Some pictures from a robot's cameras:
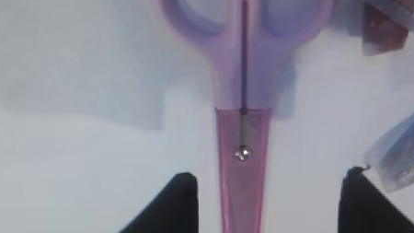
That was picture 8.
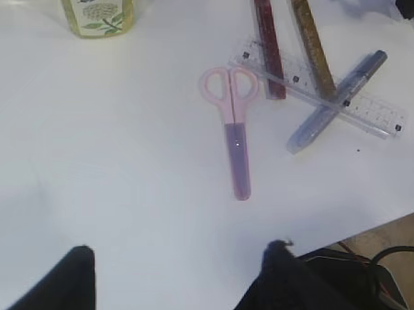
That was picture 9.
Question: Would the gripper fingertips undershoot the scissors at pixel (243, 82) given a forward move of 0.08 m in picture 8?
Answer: no

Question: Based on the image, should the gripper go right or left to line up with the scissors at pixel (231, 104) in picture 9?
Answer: right

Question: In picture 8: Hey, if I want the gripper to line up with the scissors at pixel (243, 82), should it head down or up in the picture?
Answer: up

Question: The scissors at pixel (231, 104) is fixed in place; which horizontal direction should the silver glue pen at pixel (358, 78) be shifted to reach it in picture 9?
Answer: left

